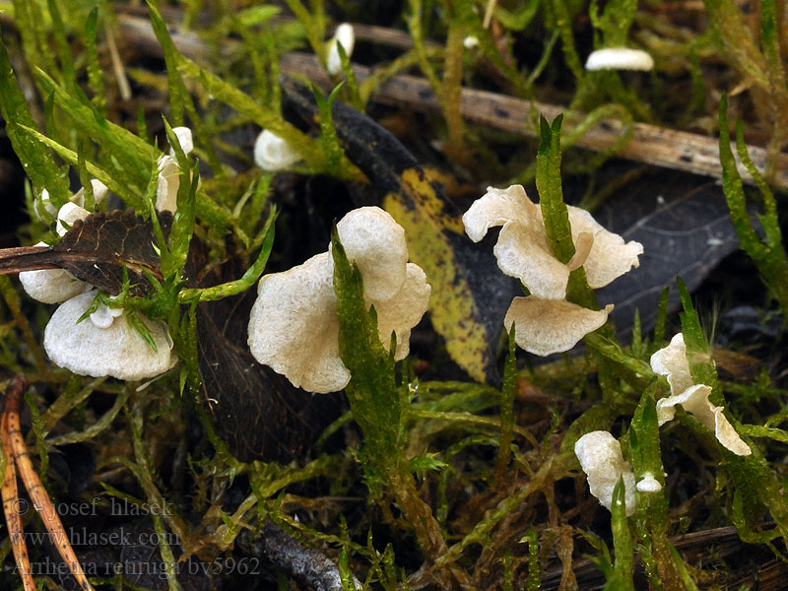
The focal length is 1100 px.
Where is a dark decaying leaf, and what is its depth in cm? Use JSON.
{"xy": [430, 237], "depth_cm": 11.0}
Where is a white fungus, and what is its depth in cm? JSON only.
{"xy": [99, 328], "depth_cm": 8.8}
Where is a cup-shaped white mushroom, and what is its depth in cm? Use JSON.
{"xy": [313, 303], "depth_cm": 8.6}
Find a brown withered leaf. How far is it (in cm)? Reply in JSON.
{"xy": [252, 387], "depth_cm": 9.8}
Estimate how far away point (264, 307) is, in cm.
8.6
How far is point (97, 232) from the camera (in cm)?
9.1
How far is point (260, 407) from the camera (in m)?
0.098
